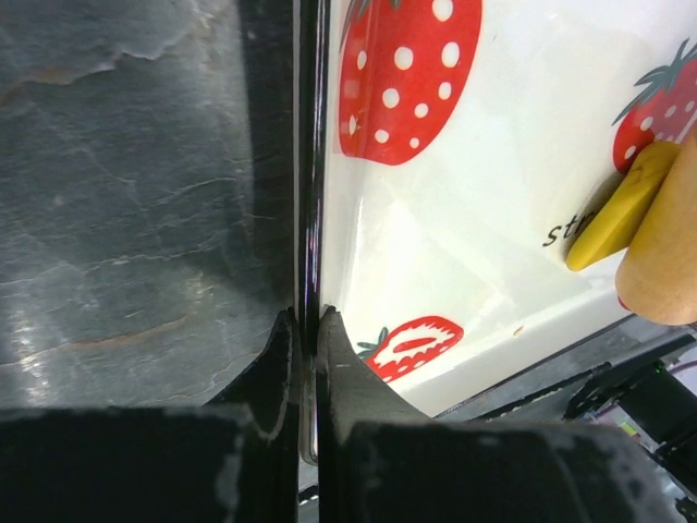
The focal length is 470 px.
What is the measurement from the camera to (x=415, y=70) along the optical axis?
0.12 metres

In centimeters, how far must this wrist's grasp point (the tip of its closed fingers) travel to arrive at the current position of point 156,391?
5.6

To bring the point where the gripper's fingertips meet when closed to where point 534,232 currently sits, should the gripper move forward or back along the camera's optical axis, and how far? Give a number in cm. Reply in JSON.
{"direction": "forward", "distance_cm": 5.5}

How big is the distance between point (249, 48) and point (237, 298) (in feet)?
0.24

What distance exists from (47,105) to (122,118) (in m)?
0.01

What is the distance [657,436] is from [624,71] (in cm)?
46.4

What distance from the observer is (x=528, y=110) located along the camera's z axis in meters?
0.15

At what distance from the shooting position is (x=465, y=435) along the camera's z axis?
0.03 m

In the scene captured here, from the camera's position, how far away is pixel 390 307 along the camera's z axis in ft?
0.61

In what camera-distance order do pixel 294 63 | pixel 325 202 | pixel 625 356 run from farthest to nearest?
pixel 625 356, pixel 325 202, pixel 294 63

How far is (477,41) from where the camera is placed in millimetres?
119

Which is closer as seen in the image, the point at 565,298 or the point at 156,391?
the point at 156,391

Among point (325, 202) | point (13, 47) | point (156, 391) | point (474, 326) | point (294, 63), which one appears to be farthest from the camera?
point (474, 326)

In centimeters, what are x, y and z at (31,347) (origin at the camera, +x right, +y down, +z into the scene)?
(-8.0, 2.2, 11.3)

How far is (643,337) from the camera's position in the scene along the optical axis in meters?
0.45

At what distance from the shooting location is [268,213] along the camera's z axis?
12.3cm

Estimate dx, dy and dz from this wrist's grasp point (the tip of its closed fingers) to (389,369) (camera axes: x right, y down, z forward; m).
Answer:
(0.031, 0.032, 0.077)

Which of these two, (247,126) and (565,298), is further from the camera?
(565,298)

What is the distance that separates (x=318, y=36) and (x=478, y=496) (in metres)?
0.09

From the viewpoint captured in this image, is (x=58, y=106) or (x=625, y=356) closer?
(x=58, y=106)

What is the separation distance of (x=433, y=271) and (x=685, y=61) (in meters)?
0.11

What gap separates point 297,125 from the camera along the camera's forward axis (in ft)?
0.36

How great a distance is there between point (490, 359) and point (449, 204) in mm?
161

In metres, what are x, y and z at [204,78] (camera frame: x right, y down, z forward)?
(-0.029, -0.036, 0.091)

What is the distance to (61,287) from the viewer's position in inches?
4.17

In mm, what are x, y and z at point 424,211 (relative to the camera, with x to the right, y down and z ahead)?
(24, -16, 156)

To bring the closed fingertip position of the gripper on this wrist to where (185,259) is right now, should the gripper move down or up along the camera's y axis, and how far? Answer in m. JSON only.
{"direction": "up", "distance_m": 0.019}
